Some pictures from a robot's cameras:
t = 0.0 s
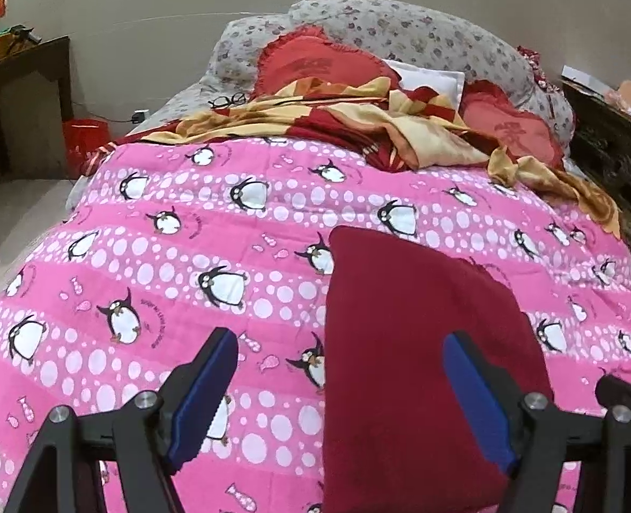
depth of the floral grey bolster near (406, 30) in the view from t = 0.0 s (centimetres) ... 82.6
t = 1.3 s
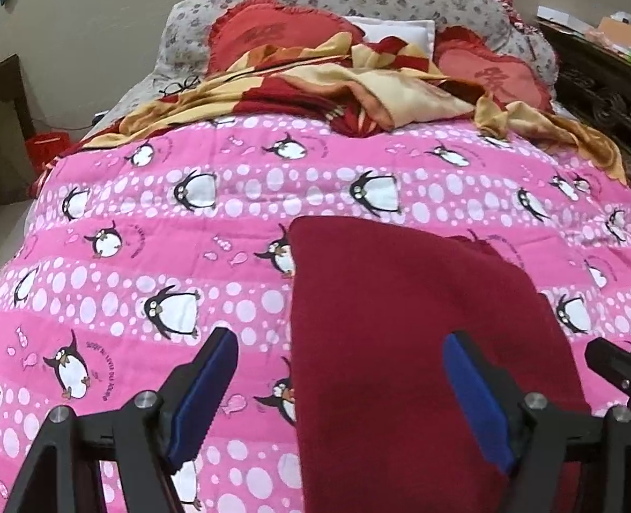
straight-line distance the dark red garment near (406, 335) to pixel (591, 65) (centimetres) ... 137.5
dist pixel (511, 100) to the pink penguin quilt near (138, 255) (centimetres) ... 91.9
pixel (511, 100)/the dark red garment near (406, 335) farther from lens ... pixel (511, 100)
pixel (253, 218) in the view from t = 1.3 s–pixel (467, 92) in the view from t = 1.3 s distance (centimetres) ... 39.4
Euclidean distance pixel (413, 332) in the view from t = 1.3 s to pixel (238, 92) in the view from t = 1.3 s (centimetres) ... 37.9
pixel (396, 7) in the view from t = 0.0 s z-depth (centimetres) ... 81.2
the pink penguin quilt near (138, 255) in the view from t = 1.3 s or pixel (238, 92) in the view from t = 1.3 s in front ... pink penguin quilt near (138, 255) in the view from t = 1.3 s
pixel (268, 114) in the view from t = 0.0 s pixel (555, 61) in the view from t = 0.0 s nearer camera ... pixel (268, 114) in the view from t = 0.0 s
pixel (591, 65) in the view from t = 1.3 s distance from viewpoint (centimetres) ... 75.3
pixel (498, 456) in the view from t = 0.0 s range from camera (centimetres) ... 6.0
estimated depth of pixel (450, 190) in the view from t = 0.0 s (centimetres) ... 43.4
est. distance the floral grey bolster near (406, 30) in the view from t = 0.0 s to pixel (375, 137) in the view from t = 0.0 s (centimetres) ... 65.1
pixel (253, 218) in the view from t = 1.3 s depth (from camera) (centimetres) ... 32.6
